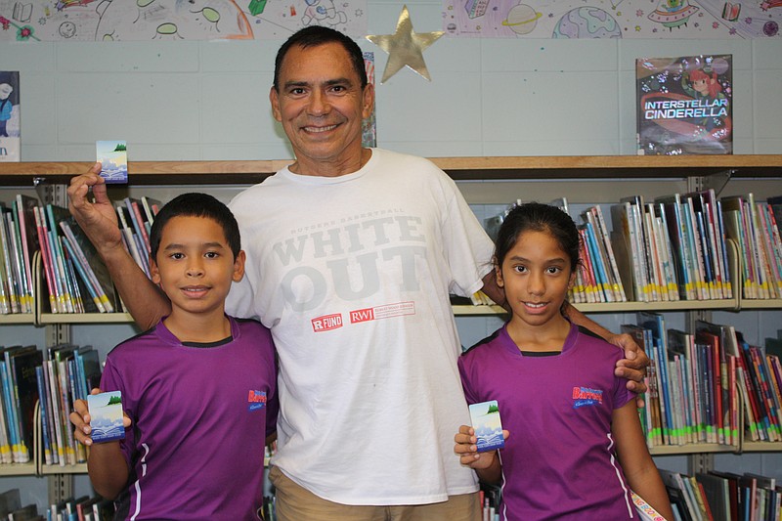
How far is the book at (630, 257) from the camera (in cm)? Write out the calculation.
Endpoints: (624, 201), (632, 301)
Physical size ≈ 38.8 cm
Size in the image = √((632 − 624)² + (301 − 201)²) = 100 px
Focal length ≈ 700 px
Depth = focal length × physical size / size in the image = 700 × 38.8 / 100 = 271.6 cm
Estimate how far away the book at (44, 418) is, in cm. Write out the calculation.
Endpoints: (41, 364), (48, 463)
Physical size ≈ 36.2 cm
Size in the image = √((48 − 41)² + (463 − 364)²) = 99 px
Depth = focal length × physical size / size in the image = 700 × 36.2 / 99 = 256.0 cm
